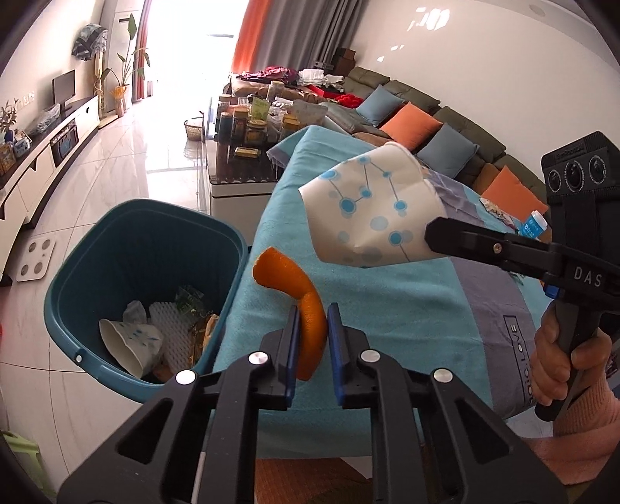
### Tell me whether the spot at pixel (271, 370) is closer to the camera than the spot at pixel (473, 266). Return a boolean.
true

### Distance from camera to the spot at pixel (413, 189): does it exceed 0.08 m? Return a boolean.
true

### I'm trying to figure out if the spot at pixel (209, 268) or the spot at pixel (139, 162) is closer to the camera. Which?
spot at pixel (209, 268)

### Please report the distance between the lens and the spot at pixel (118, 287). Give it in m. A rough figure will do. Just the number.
0.24

